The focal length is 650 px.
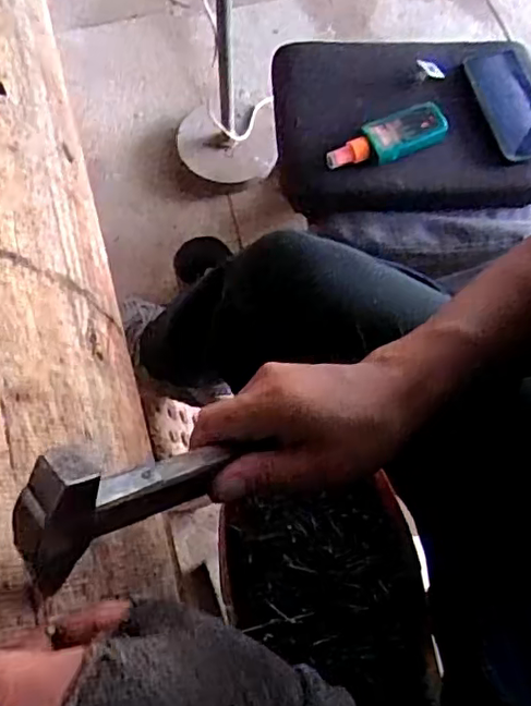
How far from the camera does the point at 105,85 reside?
1171 millimetres

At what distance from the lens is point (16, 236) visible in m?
0.42

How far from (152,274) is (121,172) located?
21.5 centimetres

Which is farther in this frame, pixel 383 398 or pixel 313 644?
pixel 313 644

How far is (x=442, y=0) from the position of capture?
4.235 feet

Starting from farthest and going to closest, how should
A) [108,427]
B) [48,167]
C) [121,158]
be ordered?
1. [121,158]
2. [48,167]
3. [108,427]

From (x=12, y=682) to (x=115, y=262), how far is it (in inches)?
34.13

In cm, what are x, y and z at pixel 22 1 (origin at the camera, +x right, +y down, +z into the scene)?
(-21.3, -30.7, 58.4)

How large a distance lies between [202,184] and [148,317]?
0.29m

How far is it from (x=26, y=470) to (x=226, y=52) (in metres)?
0.79

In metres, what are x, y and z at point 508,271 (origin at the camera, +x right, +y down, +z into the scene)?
(0.161, -0.054, 0.429)

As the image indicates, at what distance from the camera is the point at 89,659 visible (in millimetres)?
225

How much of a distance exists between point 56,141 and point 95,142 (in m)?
0.65

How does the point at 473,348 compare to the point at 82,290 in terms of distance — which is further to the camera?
the point at 82,290

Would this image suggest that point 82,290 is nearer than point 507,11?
Yes

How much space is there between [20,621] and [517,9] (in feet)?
4.70

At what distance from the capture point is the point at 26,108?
1.648ft

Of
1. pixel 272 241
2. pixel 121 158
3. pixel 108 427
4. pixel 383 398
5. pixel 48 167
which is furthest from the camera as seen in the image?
pixel 121 158

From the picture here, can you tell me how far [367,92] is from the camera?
0.83 m

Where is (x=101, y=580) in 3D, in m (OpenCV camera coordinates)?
(-0.090, 0.125, 0.356)

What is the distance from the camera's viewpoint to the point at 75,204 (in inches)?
20.81

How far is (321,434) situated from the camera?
1.176 feet

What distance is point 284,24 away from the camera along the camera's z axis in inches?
50.07
